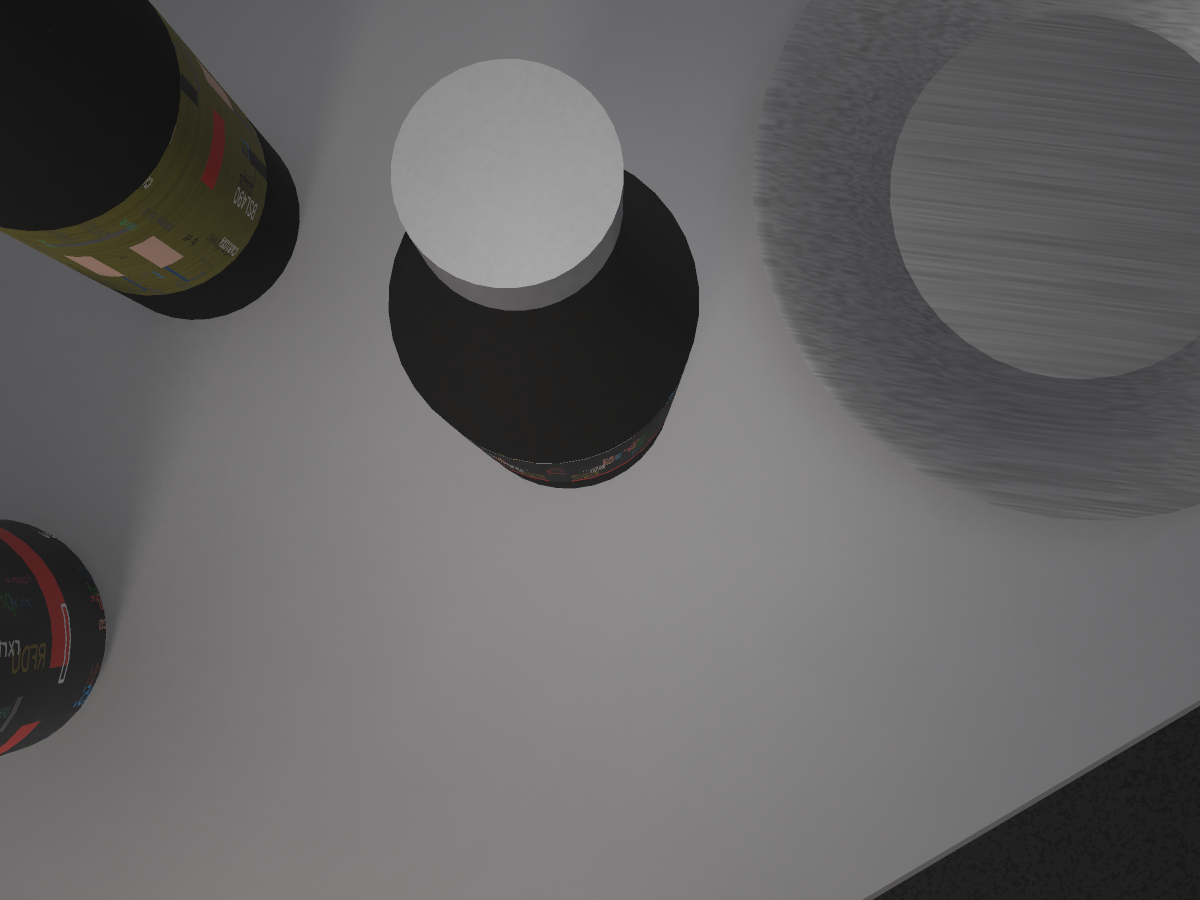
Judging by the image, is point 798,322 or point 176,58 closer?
point 176,58

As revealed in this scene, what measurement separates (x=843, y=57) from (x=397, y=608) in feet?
0.66

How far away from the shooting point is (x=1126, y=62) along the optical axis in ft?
1.37

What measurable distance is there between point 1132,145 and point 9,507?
13.34 inches

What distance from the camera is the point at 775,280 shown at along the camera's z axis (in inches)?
15.81

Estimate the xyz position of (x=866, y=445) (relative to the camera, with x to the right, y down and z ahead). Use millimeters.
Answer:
(76, -1, 414)

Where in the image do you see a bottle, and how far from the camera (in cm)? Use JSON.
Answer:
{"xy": [536, 275], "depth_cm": 18.4}

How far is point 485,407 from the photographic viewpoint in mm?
261

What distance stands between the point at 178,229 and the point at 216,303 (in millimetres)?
68

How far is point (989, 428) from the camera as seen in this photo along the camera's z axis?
0.40 metres

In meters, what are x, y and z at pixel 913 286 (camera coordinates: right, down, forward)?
(0.089, -0.047, 0.412)

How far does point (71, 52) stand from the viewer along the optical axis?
0.26m

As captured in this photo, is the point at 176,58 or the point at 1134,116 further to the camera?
the point at 1134,116

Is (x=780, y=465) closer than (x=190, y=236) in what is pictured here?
No

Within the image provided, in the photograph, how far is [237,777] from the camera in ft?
1.34

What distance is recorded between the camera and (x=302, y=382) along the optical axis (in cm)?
41.7

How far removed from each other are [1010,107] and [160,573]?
0.28 m

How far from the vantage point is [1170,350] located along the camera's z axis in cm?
41.1
